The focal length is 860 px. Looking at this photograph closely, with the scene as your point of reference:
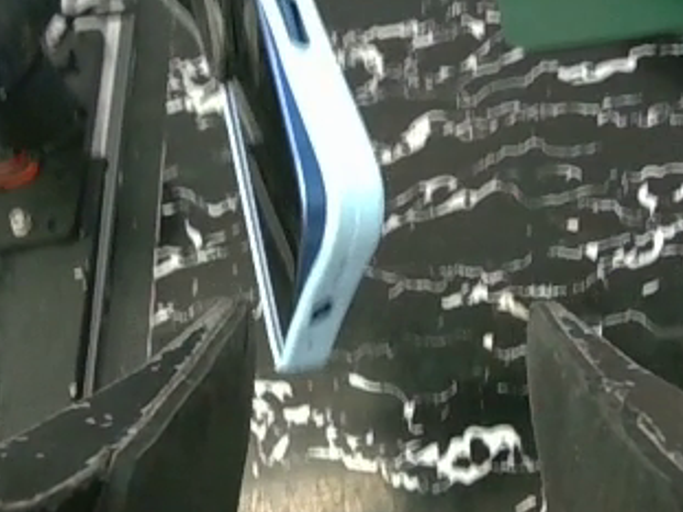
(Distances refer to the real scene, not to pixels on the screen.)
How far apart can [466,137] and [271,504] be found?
0.842ft

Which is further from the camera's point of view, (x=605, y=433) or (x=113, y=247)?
(x=113, y=247)

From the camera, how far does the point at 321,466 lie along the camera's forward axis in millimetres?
456

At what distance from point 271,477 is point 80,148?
0.276 meters

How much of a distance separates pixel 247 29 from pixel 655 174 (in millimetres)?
361

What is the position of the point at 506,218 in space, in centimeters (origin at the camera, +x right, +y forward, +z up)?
(10.0, 51.4, 2.3)

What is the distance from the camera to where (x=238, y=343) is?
134 millimetres

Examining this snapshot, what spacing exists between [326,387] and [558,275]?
14.6 cm

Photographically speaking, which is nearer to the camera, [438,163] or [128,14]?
[438,163]

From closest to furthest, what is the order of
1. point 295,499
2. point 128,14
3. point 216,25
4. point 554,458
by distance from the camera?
point 554,458
point 216,25
point 295,499
point 128,14

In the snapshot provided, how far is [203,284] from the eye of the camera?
1.748 ft

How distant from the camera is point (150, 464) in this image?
0.090m

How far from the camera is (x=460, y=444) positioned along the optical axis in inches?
17.60

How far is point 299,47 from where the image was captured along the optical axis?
0.181 meters

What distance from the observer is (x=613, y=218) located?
499mm

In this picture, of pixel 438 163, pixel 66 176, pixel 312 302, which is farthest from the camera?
pixel 66 176

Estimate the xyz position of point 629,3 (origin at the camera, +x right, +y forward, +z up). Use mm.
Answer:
(203, 586, 178)

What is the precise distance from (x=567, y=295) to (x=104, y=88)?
37.1 cm

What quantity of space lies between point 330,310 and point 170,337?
0.345 m

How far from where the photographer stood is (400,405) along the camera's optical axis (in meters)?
0.465

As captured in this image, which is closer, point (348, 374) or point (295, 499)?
point (295, 499)

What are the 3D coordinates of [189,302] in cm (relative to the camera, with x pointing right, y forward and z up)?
(-9.1, 52.9, -2.7)

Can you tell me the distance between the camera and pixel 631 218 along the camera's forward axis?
1.630ft
